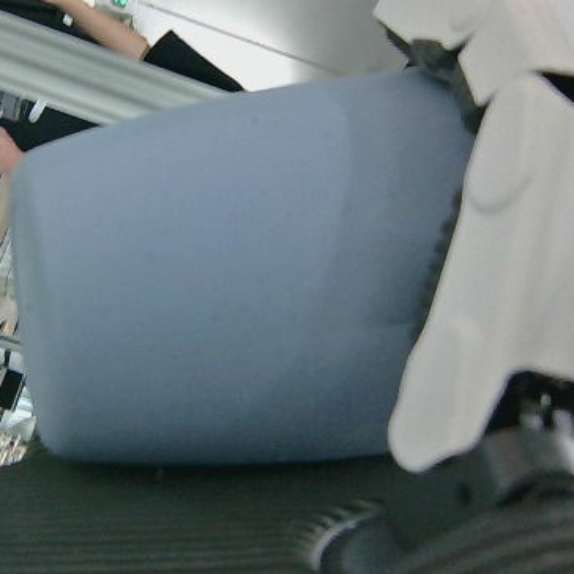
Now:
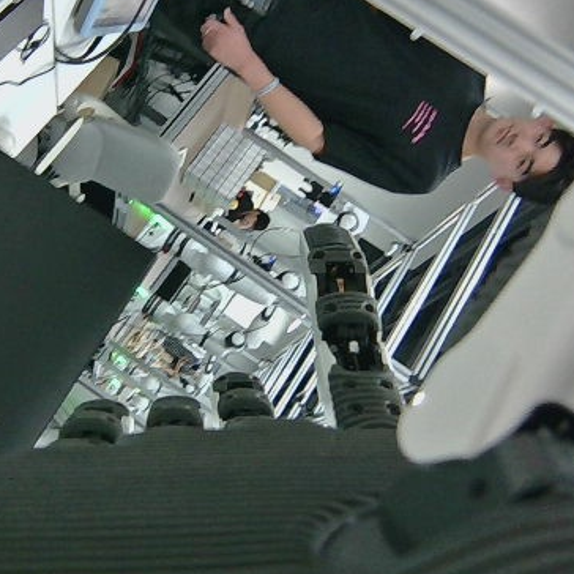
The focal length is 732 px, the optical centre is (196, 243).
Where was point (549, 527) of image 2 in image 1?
on the gripper
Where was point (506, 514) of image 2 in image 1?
on the gripper
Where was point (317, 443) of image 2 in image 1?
moved
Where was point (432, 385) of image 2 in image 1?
on the gripper
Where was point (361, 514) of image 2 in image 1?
on the gripper
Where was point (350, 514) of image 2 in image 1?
on the gripper
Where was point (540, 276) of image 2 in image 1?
on the gripper
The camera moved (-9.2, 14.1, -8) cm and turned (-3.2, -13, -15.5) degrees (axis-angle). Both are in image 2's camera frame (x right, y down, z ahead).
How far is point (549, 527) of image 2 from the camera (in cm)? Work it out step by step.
In image 1: it moves with the camera, so can't triangulate
Depth by eye ~ 8.4 cm
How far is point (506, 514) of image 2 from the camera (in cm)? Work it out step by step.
In image 1: it moves with the camera, so can't triangulate
Depth by eye ~ 8.7 cm
